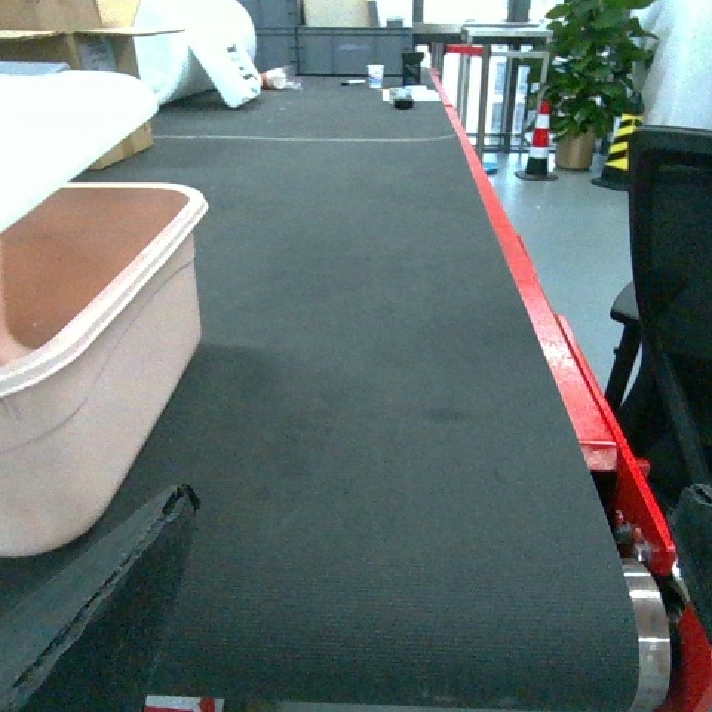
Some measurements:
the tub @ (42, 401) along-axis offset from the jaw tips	17 cm
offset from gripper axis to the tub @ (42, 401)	left by 18 cm, then down by 9 cm
